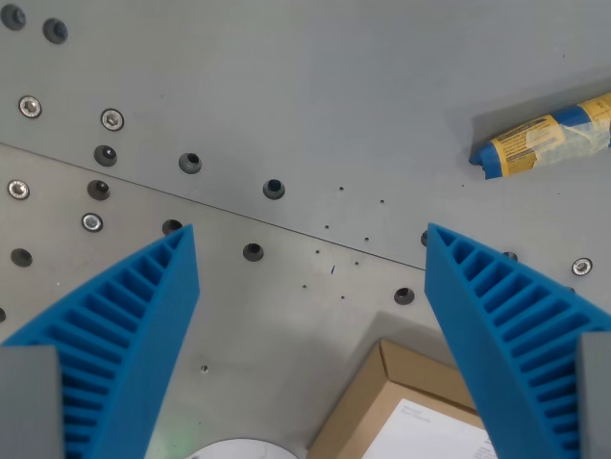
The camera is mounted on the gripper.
Taking the grey metal tabletop @ 315,86 as the reference, how far behind it is the point at 440,370 in depth?
[A] 0.04 meters
[B] 0.06 meters
[C] 0.03 meters
[D] 0.08 meters
[D] 0.08 meters
How far does the camera sit from the point at 62,106?
[A] 1.28 meters
[B] 0.45 meters
[C] 0.27 meters
[D] 0.76 meters
[B] 0.45 meters
Can you tell how far the point at 570,28 is from the camera?
[A] 0.29 meters
[B] 0.43 meters
[B] 0.43 meters
Length of the straight line joining the grey metal tabletop @ 315,86 and the point at 281,157?
[A] 0.06 meters
[B] 0.03 meters
[A] 0.06 meters
Give me the direct distance from the point at 279,37 to the point at 440,370.
[A] 0.32 meters
[B] 0.62 meters
[A] 0.32 meters
Depth of the point at 424,181 from the viewer?
[A] 0.33 meters
[B] 0.48 meters
[B] 0.48 meters
